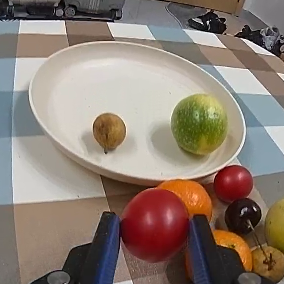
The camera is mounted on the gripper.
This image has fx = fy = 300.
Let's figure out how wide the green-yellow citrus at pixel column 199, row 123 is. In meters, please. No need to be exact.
about 0.05 m
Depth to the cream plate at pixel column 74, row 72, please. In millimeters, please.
about 300 mm
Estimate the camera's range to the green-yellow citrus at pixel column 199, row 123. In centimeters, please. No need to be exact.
about 23 cm
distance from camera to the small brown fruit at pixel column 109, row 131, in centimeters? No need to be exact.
about 22 cm
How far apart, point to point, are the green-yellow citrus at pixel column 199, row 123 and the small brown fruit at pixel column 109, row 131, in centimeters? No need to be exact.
about 7 cm
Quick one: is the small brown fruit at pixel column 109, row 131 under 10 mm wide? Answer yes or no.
no
